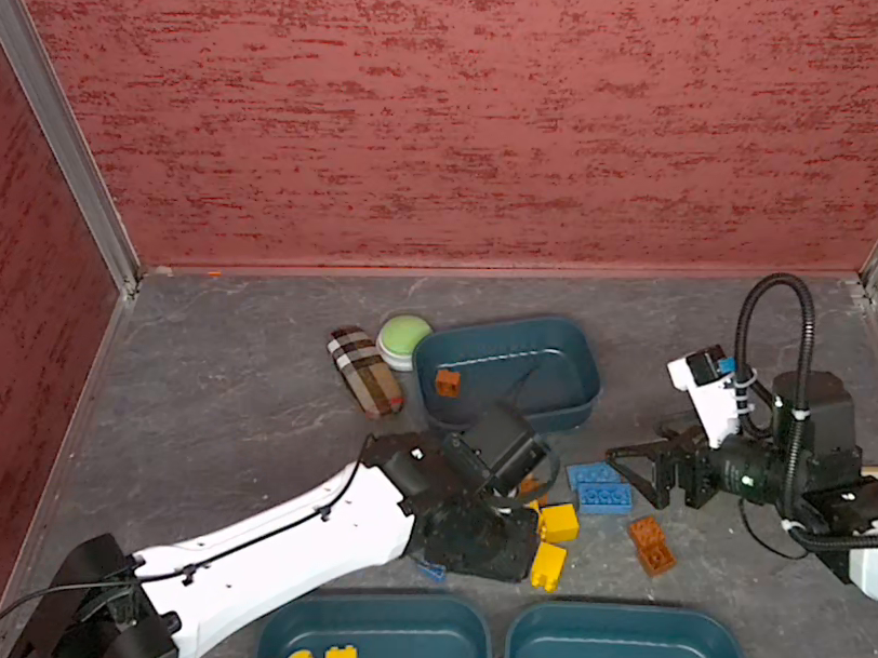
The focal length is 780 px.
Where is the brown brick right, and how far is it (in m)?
(653, 541), 0.942 m
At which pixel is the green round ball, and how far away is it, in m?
(396, 340), 1.122 m
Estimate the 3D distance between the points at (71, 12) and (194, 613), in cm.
83.1
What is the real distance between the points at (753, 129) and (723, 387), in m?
0.501
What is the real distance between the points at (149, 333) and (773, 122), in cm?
94.8
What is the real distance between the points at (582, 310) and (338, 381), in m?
0.389
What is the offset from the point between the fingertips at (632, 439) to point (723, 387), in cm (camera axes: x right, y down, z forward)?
6.8, -6.0, -9.2
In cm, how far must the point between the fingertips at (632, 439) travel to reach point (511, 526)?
18.6
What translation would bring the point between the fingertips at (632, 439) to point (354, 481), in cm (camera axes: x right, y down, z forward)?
-25.6, -0.3, -28.2
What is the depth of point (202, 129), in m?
1.083
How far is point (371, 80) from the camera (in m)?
1.015
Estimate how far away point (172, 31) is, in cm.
97.6
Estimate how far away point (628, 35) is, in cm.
96.5
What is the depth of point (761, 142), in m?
1.099
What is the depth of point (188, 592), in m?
0.453
